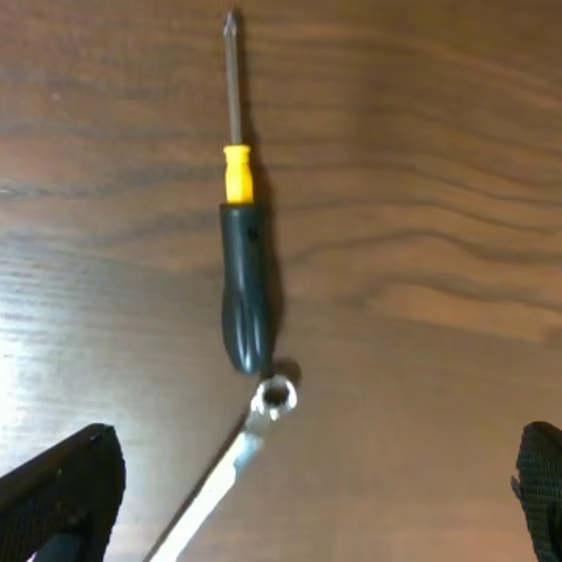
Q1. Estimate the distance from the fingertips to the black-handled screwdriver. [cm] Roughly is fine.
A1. 13 cm.

